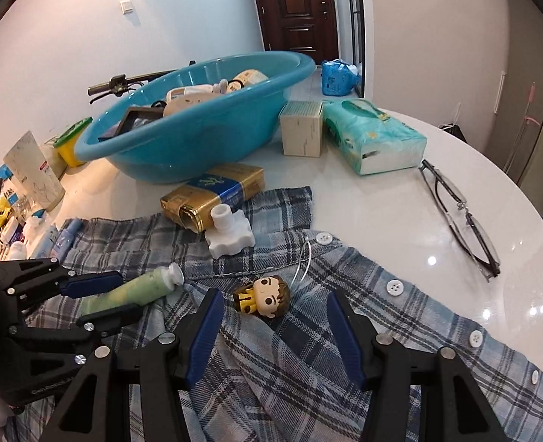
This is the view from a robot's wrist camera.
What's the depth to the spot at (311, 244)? about 16.9 cm
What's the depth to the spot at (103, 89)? about 53.0 cm
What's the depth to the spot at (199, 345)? about 7.4 cm
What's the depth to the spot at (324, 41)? about 281.9 cm
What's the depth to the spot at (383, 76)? about 103.6 cm
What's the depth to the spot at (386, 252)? about 16.4 cm
